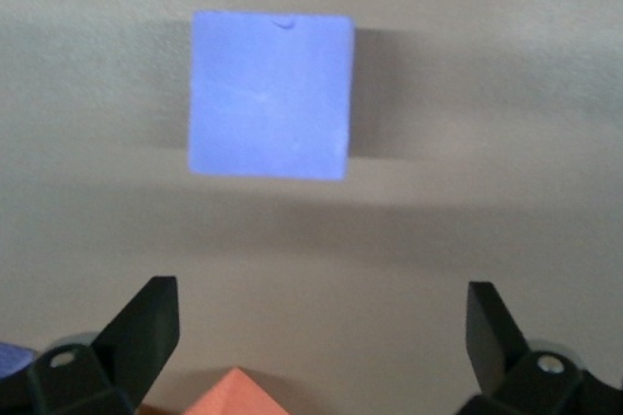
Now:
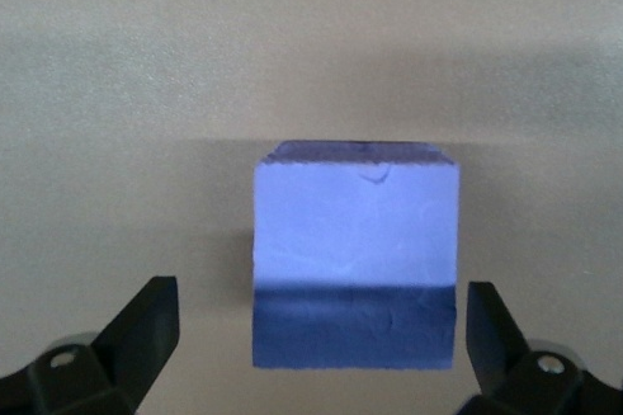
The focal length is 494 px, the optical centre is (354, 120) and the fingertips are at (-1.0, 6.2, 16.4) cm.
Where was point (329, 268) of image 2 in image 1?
[248, 95]
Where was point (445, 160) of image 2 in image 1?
[343, 14]
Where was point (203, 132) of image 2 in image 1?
[163, 13]
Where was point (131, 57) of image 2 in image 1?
out of view
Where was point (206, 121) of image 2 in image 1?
[167, 5]
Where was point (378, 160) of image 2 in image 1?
[289, 13]
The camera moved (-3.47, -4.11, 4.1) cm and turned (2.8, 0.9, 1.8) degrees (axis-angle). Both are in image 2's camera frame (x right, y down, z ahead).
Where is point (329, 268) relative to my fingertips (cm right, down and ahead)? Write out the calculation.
In image 1: (248, 95)
Lens distortion: small
Without the rotation = (248, 95) rotated by (-2.8, -0.9, -1.8) degrees = (240, 123)
Shift in y = 123 − 268 = -145 px
Pixels from centre = 123 − 120 = 3 px
Depth = (focal length × move down − pixels from centre × move ahead) / shift = (494 × (-4.11) − 3 × 4.1) / (-145) = (-2030.34 − 12.3) / (-145) = -2042.64 / (-145) = 14.1 cm
Right of the camera = (x − centre x) × depth / focal length = (329 − 354) × 14.1 / 494 = -0.7 cm
Down from the camera = (y − centre y) × depth / focal length = (268 − 120) × 14.1 / 494 = 4.2 cm
From the fingertips = (right, down, depth) − fingertips = (-0.7, 4.2, 14.1) − (-1.0, 6.2, 16.4) = (0.3, -2.0, -2.3) cm
Is that point where the fingertips would close? no
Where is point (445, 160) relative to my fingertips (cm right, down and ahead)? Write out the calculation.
In image 1: (343, 14)
Lens distortion: small
Without the rotation = (343, 14) rotated by (-2.8, -0.9, -1.8) degrees = (332, 39)
Shift in y = 39 − 160 = -121 px
Pixels from centre = 39 − 120 = -81 px
Depth = (focal length × move down − pixels from centre × move ahead) / shift = (494 × (-4.11) − (-81) × 4.1) / (-121) = (-2030.34 − (-332.1)) / (-121) = -1698.24 / (-121) = 14.0 cm
Right of the camera = (x − centre x) × depth / focal length = (445 − 354) × 14.0 / 494 = 2.6 cm
Down from the camera = (y − centre y) × depth / focal length = (160 − 120) × 14.0 / 494 = 1.1 cm
From the fingertips = (right, down, depth) − fingertips = (2.6, 1.1, 14.0) − (-1.0, 6.2, 16.4) = (3.6, -5.1, -2.4) cm
Is that point where the fingertips would close? no
